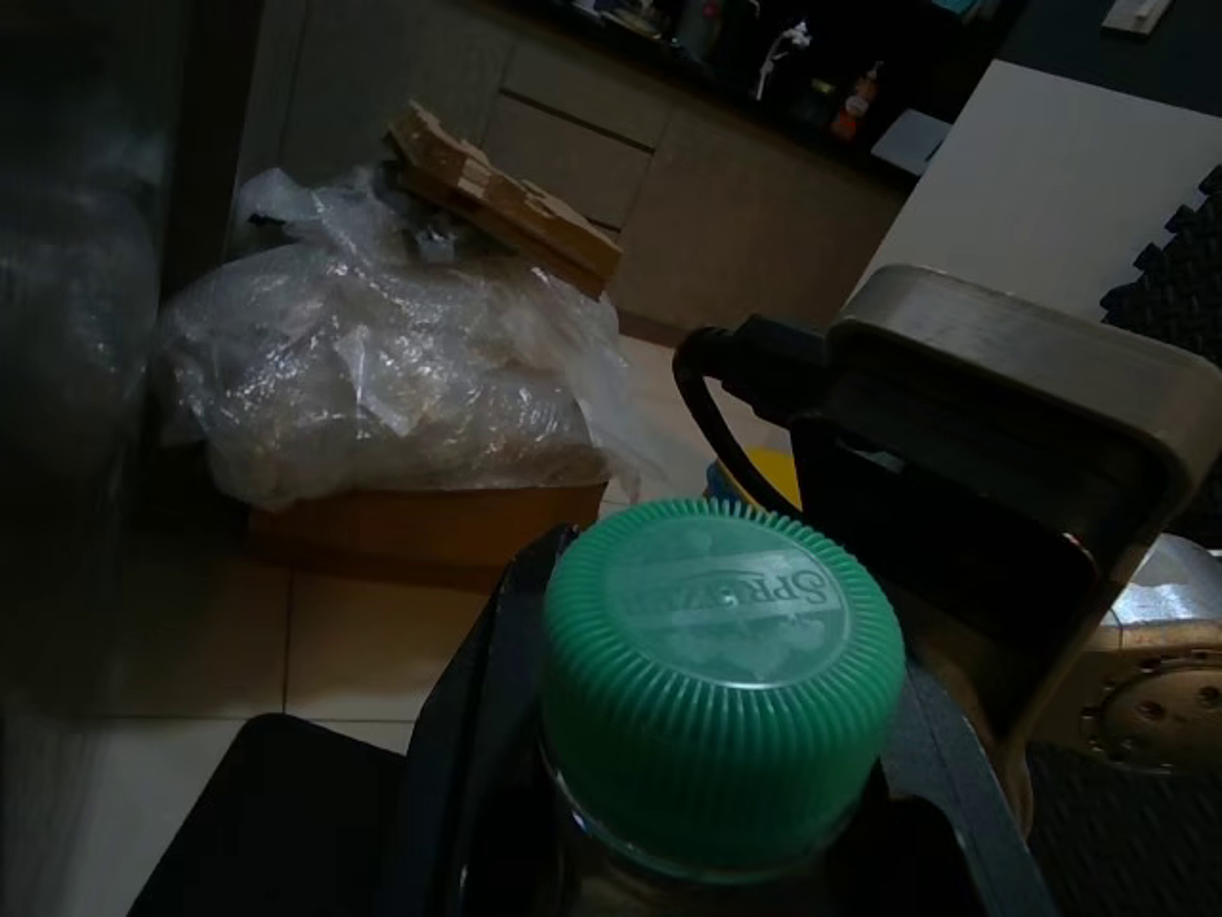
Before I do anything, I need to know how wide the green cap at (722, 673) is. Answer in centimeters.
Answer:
3.0cm
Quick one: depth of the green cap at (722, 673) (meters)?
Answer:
0.061m
